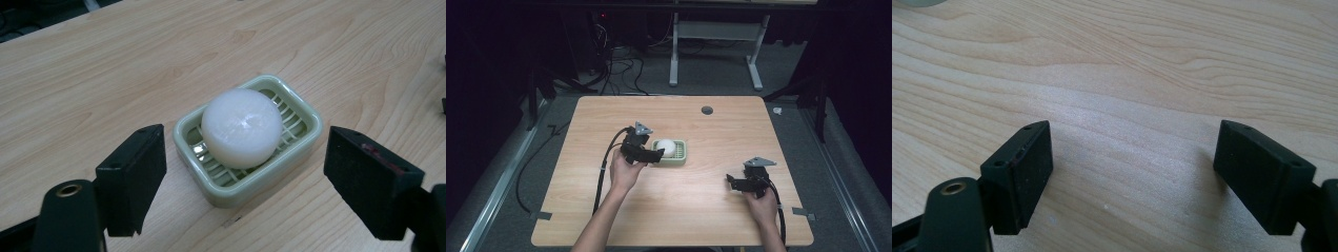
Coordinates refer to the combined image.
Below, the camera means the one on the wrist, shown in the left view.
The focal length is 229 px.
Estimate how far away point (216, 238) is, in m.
0.185
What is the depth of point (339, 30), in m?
0.316
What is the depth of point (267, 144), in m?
0.175
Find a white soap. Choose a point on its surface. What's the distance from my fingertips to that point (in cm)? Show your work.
Where the fingertips would meet: at (242, 141), depth ≈ 11.4 cm
White soap: at (242, 126), depth ≈ 17.5 cm
Forward = object depth - fingertip depth = 17.5 - 11.4 = 6.1 cm
Right of the fingertips ≈ 0.5 cm
Down from the fingertips ≈ -0.7 cm
Distance = √(forward² + right² + down²) = √(6.1² + 0.5² + (-0.7)²) = 6.2 cm
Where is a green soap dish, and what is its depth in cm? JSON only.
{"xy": [226, 192], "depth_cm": 17.2}
